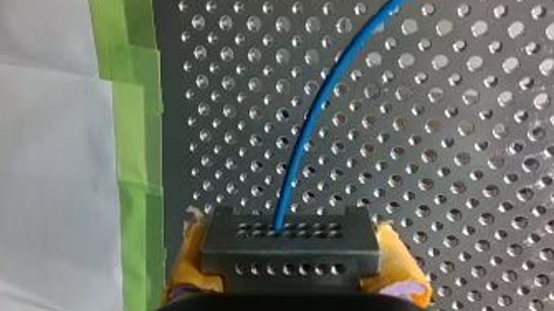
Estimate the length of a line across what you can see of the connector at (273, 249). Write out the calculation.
Real span ≈ 4.4 cm
Edges: (202, 249), (377, 249)
Span in the image = 377 - 202 = 175 px
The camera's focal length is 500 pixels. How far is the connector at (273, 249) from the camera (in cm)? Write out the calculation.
Depth = focal length × real span / span in the image = 500 × 4.4 / 175 = 12.6 cm
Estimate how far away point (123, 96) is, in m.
0.38
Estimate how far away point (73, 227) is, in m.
0.45
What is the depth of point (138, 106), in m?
0.38
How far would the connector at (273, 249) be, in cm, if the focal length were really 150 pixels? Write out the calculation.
Depth = focal length × real span / span in the image = 150 × 4.4 / 175 = 3.8 cm
